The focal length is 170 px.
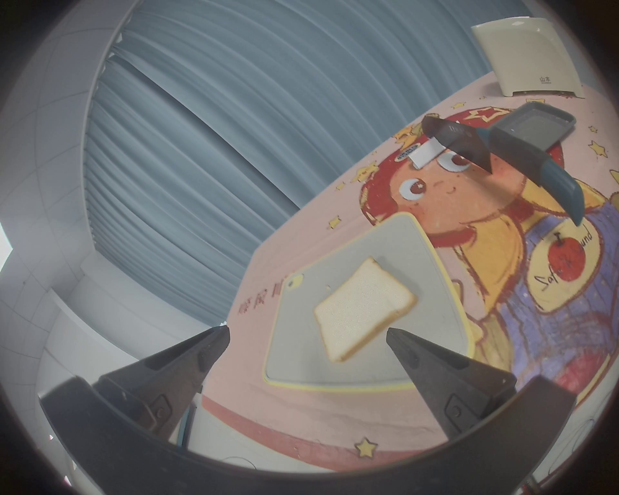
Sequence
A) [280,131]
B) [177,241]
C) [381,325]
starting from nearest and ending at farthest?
1. [381,325]
2. [280,131]
3. [177,241]

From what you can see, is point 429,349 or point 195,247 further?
point 195,247

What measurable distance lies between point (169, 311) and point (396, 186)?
363.7 cm

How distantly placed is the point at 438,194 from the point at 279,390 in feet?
1.07

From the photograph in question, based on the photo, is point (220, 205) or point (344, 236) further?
point (220, 205)

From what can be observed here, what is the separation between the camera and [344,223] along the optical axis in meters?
0.31

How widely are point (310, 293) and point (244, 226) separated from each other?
114.5 centimetres

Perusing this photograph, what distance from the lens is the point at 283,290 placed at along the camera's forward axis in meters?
0.32

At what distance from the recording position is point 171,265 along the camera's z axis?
1.65 metres

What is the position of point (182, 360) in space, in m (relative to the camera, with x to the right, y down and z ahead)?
(-0.052, 0.046, 0.050)

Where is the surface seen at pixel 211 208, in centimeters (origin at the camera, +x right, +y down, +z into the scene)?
(-75.2, -30.3, 115.4)

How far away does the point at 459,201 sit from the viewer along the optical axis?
0.15 meters

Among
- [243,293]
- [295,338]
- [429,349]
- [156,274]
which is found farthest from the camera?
[156,274]

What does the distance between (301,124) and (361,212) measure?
0.81m

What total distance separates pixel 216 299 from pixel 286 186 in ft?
6.11

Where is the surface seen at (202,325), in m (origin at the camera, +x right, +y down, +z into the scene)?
(-2.033, 1.492, 2.676)

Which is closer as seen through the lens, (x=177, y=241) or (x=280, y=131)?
(x=280, y=131)

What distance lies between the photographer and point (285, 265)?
0.39m

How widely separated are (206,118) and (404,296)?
1193mm

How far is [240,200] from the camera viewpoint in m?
1.09

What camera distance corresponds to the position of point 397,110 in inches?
26.51

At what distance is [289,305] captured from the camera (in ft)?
0.90

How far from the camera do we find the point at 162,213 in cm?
118.8
